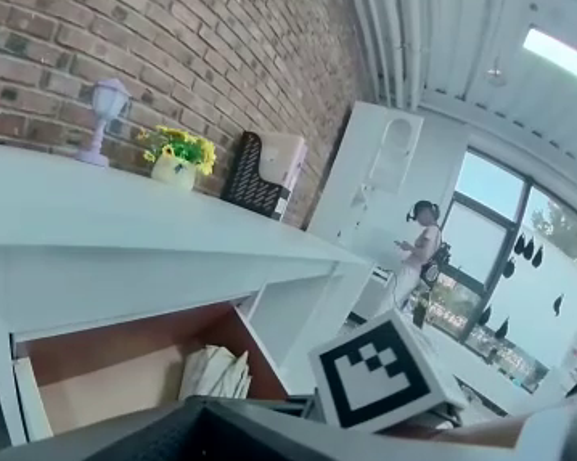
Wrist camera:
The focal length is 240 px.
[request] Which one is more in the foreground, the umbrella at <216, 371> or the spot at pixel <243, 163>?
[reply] The umbrella at <216, 371>.
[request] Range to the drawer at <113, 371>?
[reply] 20.0 centimeters.
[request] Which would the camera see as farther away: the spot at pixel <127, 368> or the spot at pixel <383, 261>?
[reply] The spot at pixel <383, 261>.
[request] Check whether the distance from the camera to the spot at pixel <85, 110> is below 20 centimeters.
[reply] No.
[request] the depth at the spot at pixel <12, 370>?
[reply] 6.8 centimeters.
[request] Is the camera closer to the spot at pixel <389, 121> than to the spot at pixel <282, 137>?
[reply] No.
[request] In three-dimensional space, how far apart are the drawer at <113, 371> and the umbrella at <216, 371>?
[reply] 13.2 centimeters.
